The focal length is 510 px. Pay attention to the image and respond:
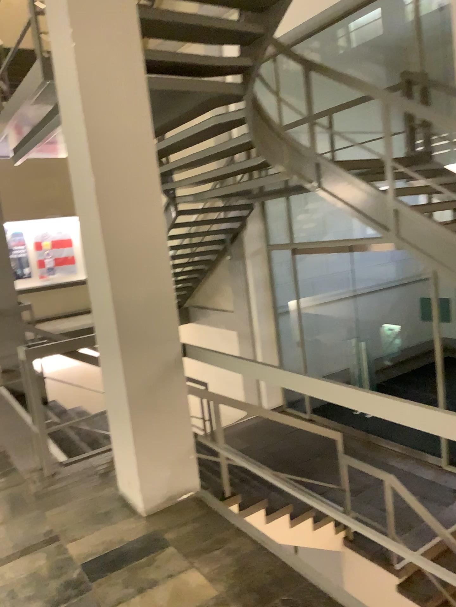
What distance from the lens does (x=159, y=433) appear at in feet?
9.46

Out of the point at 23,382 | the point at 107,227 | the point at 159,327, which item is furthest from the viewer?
the point at 23,382

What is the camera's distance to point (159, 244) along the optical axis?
2789mm

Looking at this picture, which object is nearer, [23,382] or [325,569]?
[325,569]

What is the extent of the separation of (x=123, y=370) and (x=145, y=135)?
1.28 metres

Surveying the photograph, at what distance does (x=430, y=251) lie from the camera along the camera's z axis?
3.86 meters

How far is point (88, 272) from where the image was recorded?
2.72m

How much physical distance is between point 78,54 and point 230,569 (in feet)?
8.37

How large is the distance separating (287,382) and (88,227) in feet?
4.28

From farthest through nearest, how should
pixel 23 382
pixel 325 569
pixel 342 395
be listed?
pixel 23 382 → pixel 325 569 → pixel 342 395

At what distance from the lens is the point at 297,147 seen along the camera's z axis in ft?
16.0

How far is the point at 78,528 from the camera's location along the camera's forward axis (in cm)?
275

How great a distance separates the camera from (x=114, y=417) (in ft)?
9.37

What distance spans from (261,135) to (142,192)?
2382 mm

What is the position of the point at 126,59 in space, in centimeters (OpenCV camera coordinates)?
(-53, -124, 266)

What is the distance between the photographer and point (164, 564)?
2.38 metres

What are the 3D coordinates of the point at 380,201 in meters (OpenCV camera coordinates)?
(1.25, -0.78, 4.17)

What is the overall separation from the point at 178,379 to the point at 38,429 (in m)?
1.30

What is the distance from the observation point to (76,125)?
2598 millimetres

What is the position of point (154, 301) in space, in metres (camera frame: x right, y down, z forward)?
(-0.40, 0.02, 2.81)

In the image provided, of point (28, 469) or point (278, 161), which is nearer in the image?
point (28, 469)

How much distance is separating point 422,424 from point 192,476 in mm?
1791

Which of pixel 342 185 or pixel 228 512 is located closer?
pixel 228 512
